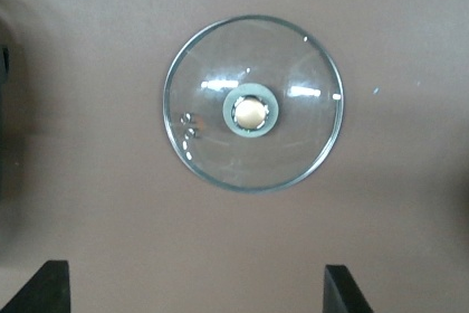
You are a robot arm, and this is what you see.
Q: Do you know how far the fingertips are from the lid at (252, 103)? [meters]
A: about 0.380 metres
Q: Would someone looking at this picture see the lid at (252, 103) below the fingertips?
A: no
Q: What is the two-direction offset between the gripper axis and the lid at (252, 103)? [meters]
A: 0.044 metres to the right and 0.055 metres up
